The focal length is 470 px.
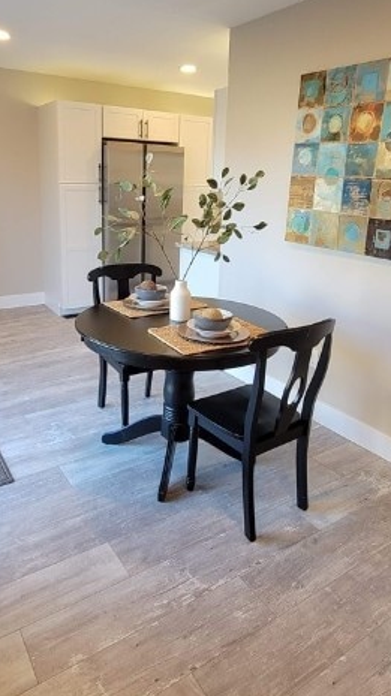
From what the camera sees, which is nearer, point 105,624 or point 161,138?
point 105,624

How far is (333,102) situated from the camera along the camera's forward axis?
2461 millimetres

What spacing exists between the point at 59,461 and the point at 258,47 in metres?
2.79

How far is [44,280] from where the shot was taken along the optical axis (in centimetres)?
527

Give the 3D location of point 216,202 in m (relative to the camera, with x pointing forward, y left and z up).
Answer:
(2.11, -0.10, 0.68)

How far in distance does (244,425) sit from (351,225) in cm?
131

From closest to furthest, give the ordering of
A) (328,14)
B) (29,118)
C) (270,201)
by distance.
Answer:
(328,14) → (270,201) → (29,118)

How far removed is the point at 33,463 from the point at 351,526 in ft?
5.07

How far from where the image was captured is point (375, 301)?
2550 millimetres

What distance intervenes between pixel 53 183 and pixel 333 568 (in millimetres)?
4111

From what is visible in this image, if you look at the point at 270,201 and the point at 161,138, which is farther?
the point at 161,138

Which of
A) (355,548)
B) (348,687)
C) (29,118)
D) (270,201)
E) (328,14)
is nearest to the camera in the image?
(348,687)

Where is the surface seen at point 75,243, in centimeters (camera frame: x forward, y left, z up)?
(466, 121, 108)

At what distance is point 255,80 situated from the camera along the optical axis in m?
2.94

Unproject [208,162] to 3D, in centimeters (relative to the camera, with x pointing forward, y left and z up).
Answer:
(526, -16, 217)

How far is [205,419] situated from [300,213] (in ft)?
4.79

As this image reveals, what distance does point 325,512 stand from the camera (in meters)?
2.22

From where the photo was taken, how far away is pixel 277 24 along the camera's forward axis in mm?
2708

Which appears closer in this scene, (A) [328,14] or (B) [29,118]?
(A) [328,14]

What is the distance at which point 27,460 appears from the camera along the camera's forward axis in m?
2.53

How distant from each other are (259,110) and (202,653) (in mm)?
2878

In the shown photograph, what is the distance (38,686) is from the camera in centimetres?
149

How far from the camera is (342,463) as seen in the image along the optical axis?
2.61 meters
